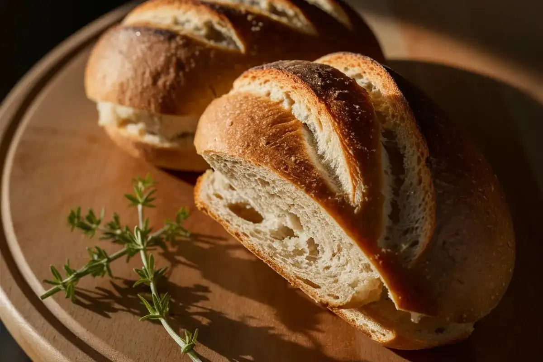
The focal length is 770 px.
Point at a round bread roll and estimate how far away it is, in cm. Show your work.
Location: (360, 196)
Edge pixels: (227, 94), (497, 302)
Span in pixels = sqrt((497 - 227)^2 + (302 - 94)^2) = 341 px
Real span: about 11.0 cm
Distance = focal length * real span / span in pixels = 770 * 11.0 / 341 = 24.8 cm
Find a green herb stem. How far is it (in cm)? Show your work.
Location: (83, 273)
Edge pixels: (40, 298), (126, 249)
Span in pixels = sqrt((126 - 40)^2 + (298 - 249)^2) = 99 px
Real span: about 3.6 cm
Distance = focal length * real span / span in pixels = 770 * 3.6 / 99 = 28.0 cm
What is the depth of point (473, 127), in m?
0.335
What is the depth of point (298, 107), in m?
0.263
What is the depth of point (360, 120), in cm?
24.9
